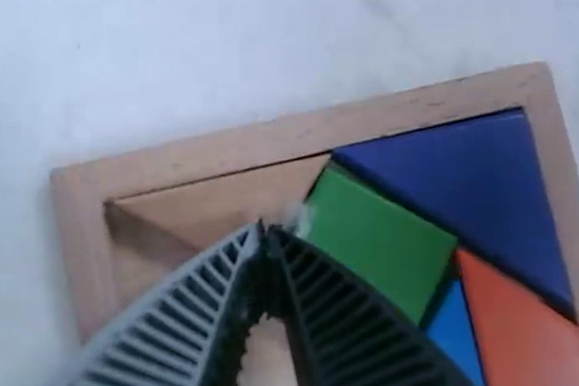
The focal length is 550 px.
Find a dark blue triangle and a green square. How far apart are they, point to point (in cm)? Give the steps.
Dark blue triangle: pixel (467, 174), depth ≈ 13.1 cm
Green square: pixel (397, 250), depth ≈ 12.8 cm
Gap in the image plane ≈ 2.4 cm
Depth gap = 13.1 - 12.8 = 0.3 cm
Total distance = √(gap in the image plane² + depth gap²) = √(2.4² + 0.3²) = 2.4 cm
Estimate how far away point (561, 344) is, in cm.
12.9
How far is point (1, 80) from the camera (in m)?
0.13
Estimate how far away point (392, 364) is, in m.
0.09
